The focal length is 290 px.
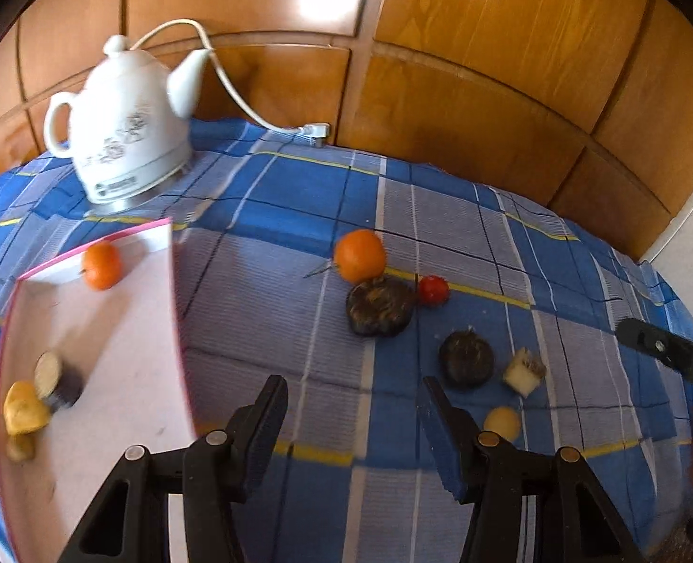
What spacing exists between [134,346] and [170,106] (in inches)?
9.24

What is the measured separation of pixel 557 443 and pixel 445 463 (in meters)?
0.191

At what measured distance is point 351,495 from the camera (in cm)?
13.1

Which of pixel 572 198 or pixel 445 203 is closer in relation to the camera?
pixel 445 203

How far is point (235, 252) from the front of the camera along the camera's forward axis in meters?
0.223

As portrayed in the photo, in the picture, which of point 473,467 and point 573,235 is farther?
point 573,235

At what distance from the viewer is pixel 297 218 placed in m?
0.262

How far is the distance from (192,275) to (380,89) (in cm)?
32.7

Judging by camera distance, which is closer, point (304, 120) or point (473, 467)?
point (473, 467)

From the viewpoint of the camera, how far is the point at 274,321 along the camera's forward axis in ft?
0.638

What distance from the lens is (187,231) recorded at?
22.9 centimetres

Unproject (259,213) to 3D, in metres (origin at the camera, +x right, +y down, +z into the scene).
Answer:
(-0.080, -0.064, 0.257)

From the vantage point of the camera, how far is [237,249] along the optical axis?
22.6 cm

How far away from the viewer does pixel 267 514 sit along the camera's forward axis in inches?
4.54

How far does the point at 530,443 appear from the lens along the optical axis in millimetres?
165

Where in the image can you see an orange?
[100, 265]

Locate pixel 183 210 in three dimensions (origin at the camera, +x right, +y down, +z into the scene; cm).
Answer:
(-15.9, -7.2, 24.6)

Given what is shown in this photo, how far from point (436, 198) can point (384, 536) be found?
33.8cm
